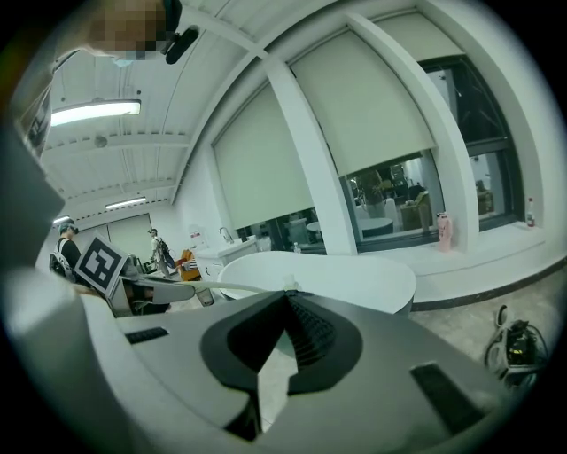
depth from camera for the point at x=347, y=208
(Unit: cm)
110.3 centimetres
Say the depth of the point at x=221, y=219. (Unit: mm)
2010 millimetres
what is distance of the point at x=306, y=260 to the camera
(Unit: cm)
110.8 centimetres
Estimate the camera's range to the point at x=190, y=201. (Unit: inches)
112.8 inches
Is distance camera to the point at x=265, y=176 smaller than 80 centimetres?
no
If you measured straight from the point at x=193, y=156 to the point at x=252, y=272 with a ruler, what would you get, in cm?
269.3 centimetres
